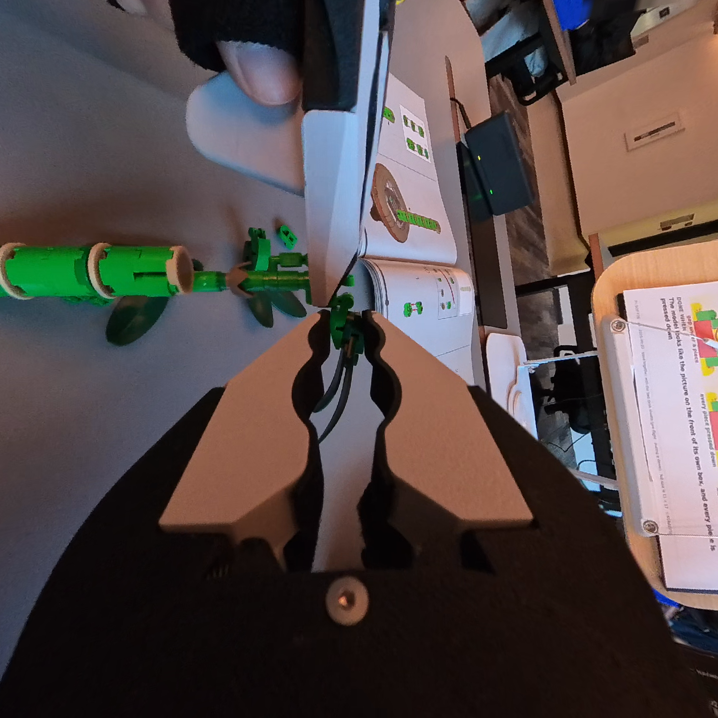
Work out how far the surface at column 304, row 463 is from the camera's viewpoint. Use millimetres. Answer: 75 millimeters.
Work out how far the surface at column 5, row 412 is from the camera's viewpoint. Use millimetres. Answer: 122 millimeters.
Work out how far the surface at column 261, row 51 is from the camera's viewpoint. Use millimetres. Answer: 97 millimeters.
